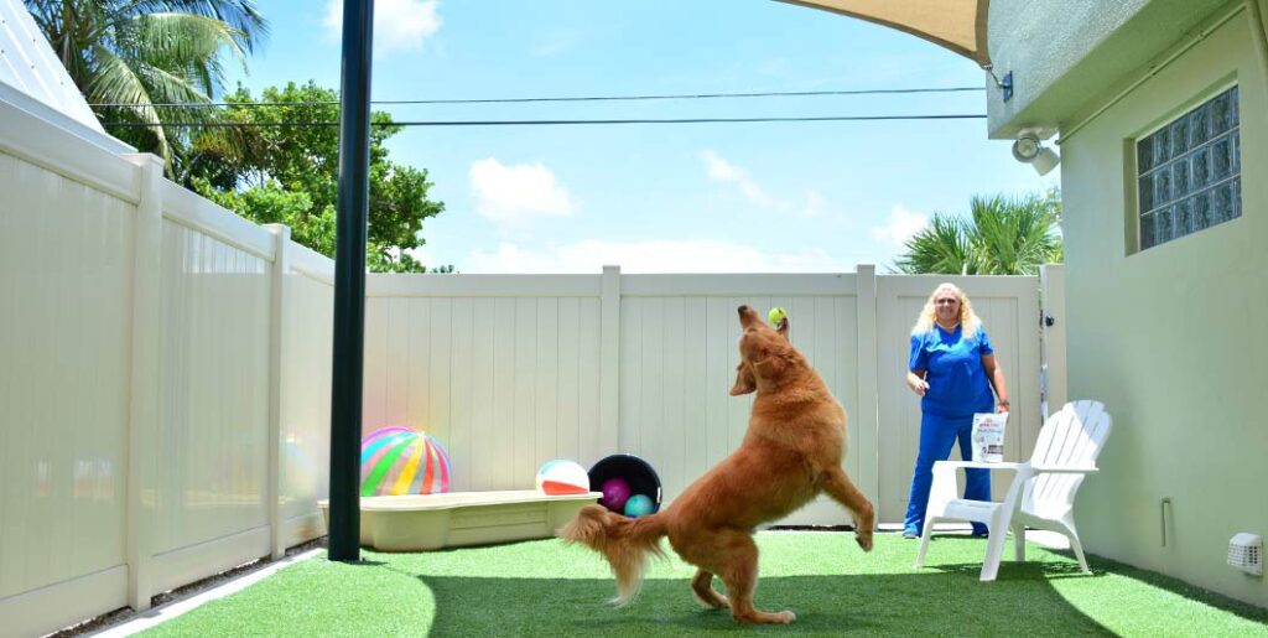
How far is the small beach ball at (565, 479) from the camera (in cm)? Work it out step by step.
Opposite edges: (535, 477), (588, 477)
Real size: about 34.4 cm
Size in the image = 588 - 535 = 53 px
Focal length: about 1070 px
Distance from the camera = focal length * real size / size in the image = 1070 * 34.4 / 53 = 694.5 cm
